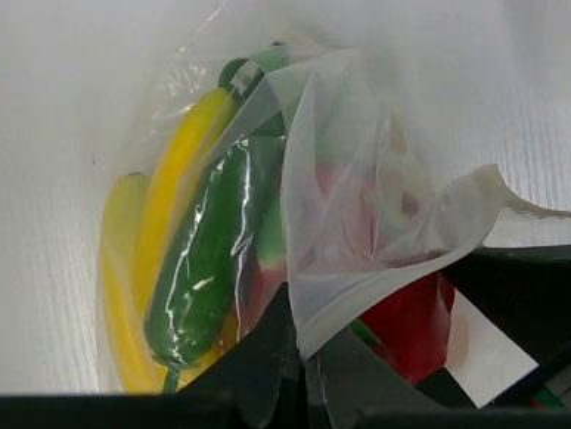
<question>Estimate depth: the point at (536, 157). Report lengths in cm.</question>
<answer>30.5 cm.</answer>
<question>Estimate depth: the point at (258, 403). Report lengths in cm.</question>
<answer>7.6 cm.</answer>
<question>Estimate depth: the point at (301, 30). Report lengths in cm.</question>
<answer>30.8 cm.</answer>
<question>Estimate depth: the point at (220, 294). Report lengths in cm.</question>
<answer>23.5 cm.</answer>
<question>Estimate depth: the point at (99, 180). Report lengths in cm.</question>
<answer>31.8 cm.</answer>
